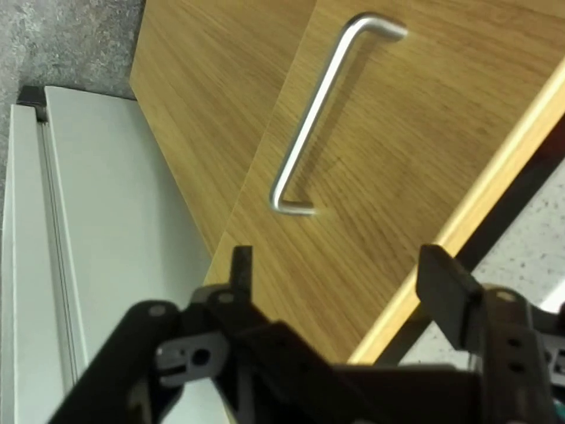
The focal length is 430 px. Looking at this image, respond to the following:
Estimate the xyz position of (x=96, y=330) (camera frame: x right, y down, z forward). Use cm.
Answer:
(-18.5, 11.8, 41.9)

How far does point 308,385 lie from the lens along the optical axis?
81 millimetres

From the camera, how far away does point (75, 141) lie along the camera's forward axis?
0.686m

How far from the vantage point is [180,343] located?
0.364ft

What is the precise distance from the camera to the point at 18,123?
2.204 ft

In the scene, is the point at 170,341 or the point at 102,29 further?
the point at 102,29

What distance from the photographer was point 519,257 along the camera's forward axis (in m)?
0.185

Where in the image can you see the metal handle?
(310, 118)

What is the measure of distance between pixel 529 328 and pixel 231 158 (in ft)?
1.180

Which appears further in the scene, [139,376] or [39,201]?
[39,201]

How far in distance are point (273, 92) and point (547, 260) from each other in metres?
0.260

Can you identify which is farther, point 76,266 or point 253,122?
point 76,266

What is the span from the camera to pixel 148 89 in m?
0.686

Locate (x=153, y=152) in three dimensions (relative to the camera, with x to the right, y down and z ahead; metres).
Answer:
(-0.229, -0.105, 0.750)

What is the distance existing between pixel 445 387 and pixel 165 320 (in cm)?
6.7

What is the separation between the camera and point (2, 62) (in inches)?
30.56

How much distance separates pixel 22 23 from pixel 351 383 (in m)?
0.910

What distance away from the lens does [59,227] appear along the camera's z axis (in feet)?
1.735
